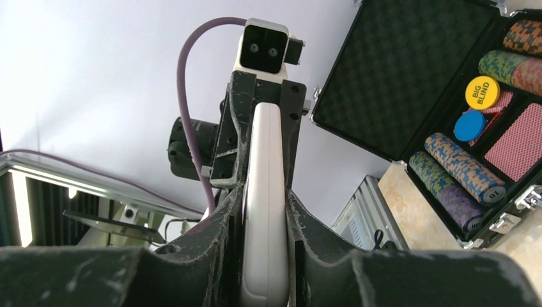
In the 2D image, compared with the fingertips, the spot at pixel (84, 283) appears lower.
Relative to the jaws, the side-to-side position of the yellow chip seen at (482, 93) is 328 millimeters right.
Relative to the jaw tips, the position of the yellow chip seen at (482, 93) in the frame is higher.
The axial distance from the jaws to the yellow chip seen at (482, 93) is 260 millimeters.
